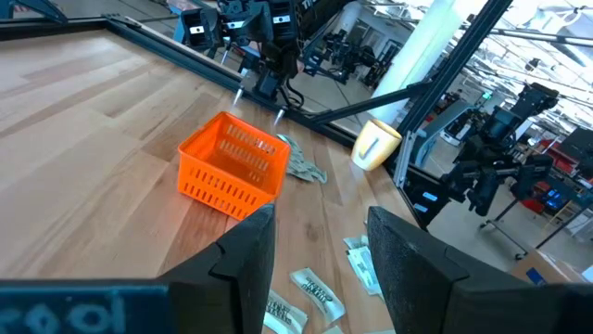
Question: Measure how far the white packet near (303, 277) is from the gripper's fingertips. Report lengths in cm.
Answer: about 23cm

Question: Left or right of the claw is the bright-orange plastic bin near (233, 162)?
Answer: left

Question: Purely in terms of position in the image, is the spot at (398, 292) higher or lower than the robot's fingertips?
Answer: lower

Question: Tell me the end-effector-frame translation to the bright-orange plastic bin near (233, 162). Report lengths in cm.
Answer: left by 11cm, then down by 8cm, then forward by 32cm

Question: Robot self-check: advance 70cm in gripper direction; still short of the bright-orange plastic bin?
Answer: nope

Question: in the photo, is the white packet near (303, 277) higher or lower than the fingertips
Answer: lower

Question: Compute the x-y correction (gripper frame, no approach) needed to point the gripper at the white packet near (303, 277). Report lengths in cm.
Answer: left by 1cm, then down by 16cm

